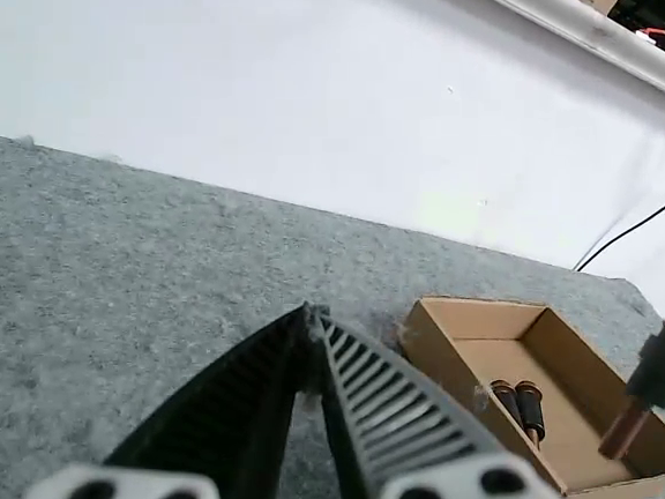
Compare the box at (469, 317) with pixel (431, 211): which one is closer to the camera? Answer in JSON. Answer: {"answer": "box at (469, 317)"}
